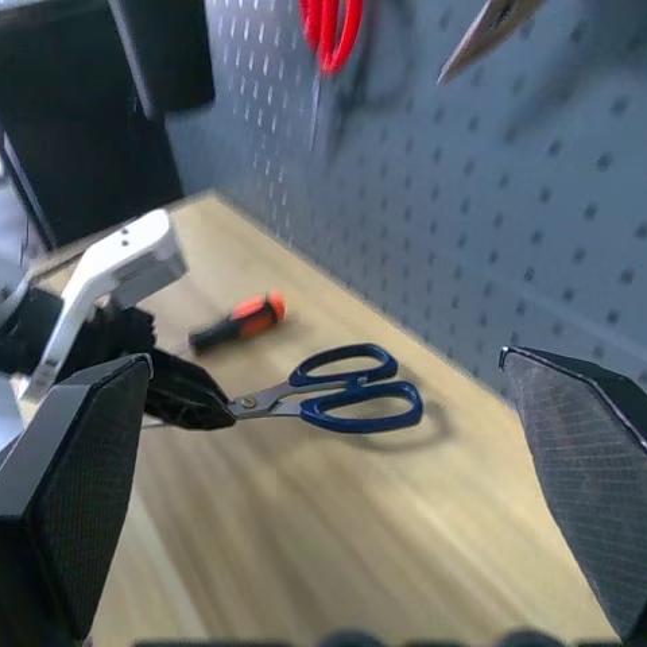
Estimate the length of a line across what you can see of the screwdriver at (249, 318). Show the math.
True span: about 8.7 cm
Opposite edges: (193, 347), (283, 302)
Span in the image = sqrt((283 - 193)^2 + (347 - 302)^2) = 101 px
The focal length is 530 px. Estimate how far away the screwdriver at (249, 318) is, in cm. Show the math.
Depth = focal length * true span / span in the image = 530 * 8.7 / 101 = 45.7 cm
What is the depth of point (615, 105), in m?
0.222
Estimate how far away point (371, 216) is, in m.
0.416
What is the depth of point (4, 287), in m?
0.275
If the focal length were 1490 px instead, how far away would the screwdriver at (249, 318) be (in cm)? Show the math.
Depth = focal length * true span / span in the image = 1490 * 8.7 / 101 = 128.3 cm
